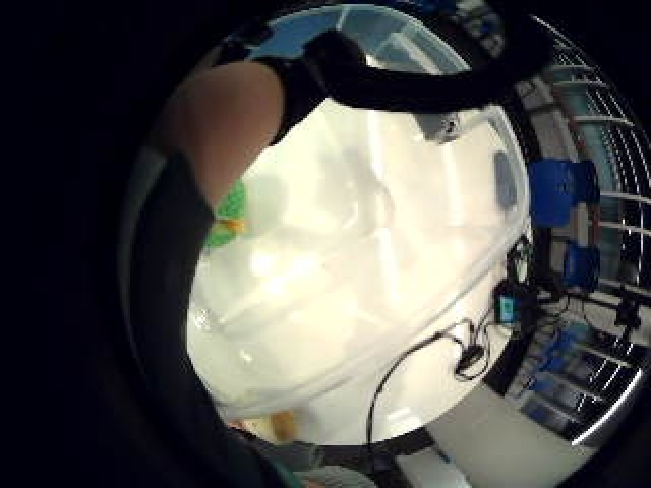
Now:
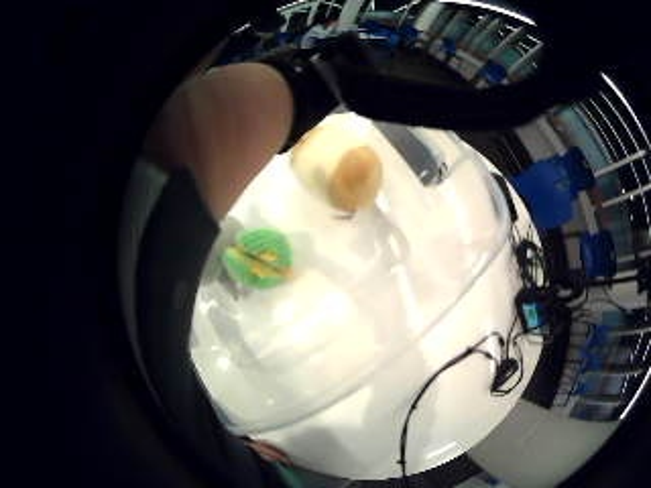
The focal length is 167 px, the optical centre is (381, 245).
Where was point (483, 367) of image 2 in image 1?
[449, 350]
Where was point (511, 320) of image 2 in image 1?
[486, 308]
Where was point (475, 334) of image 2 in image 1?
[447, 317]
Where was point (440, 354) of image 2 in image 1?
[409, 332]
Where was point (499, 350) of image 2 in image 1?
[468, 336]
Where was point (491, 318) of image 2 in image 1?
[466, 303]
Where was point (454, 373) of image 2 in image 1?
[421, 354]
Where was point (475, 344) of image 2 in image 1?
[444, 329]
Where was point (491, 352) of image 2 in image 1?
[459, 338]
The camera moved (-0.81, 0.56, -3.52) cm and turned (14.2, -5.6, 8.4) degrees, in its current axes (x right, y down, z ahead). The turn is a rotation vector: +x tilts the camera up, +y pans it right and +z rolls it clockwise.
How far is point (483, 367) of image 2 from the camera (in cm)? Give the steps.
Same point in image 1: (449, 350)
Lens distortion: too large to triangulate
Depth by eye: about 27.7 cm
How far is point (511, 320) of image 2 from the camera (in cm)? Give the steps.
Same point in image 1: (486, 308)
Lens distortion: too large to triangulate
Depth by eye: about 30.6 cm
